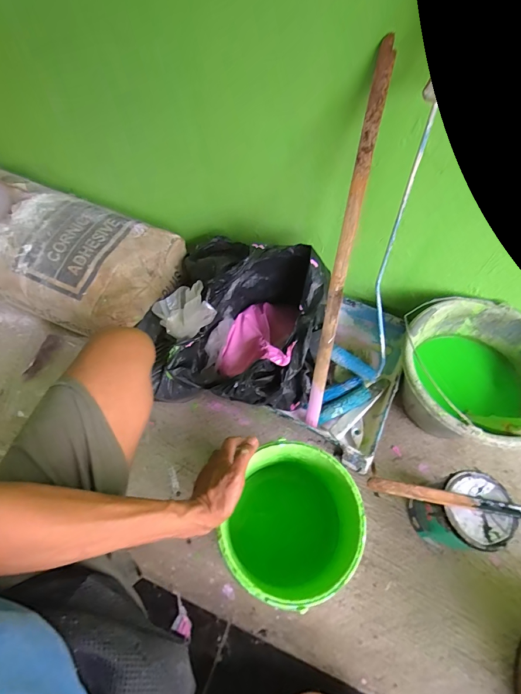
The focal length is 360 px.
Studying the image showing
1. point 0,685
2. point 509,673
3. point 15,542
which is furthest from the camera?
point 509,673

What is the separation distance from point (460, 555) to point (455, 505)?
16.9 cm

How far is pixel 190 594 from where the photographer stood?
561 mm

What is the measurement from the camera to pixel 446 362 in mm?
750

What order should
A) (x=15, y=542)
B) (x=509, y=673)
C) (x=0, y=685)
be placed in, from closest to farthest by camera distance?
1. (x=0, y=685)
2. (x=15, y=542)
3. (x=509, y=673)

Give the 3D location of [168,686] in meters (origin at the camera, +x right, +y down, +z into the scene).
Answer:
(-0.081, 0.297, 0.312)

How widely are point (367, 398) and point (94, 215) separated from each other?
2.148 feet

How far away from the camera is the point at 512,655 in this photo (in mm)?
531

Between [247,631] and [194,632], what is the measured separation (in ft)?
0.27

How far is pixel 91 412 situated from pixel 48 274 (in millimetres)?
409

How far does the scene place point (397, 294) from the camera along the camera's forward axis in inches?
27.02

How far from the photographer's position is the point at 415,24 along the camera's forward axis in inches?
14.93

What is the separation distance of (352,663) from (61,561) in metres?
0.47

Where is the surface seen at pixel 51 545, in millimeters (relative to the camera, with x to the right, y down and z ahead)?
(-176, 168, 302)

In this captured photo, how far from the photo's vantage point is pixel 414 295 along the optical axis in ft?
2.23

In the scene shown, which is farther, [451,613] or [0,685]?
[451,613]

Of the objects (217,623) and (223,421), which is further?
(223,421)

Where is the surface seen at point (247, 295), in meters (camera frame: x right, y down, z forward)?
(-0.025, -0.102, 0.703)

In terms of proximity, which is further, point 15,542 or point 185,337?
point 185,337

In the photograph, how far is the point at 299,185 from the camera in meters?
0.59

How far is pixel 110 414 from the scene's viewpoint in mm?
439

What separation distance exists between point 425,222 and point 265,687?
0.74m

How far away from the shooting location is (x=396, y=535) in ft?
2.00
